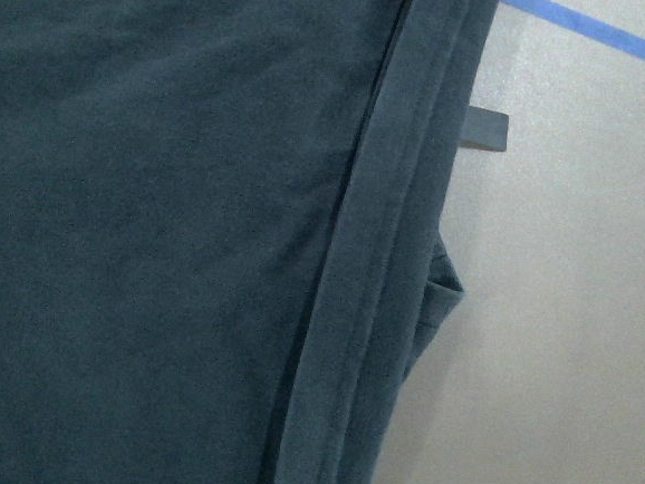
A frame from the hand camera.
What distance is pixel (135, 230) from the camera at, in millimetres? Roughly 186 mm.
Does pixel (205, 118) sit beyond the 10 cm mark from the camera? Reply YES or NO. YES.
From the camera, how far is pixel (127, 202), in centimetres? I'd estimate 18.7 cm.
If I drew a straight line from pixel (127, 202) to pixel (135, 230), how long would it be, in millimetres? Close to 11 mm.
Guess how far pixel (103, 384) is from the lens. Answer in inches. Roughly 7.0 in from the viewpoint.
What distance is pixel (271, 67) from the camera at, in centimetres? Around 20.0 cm.
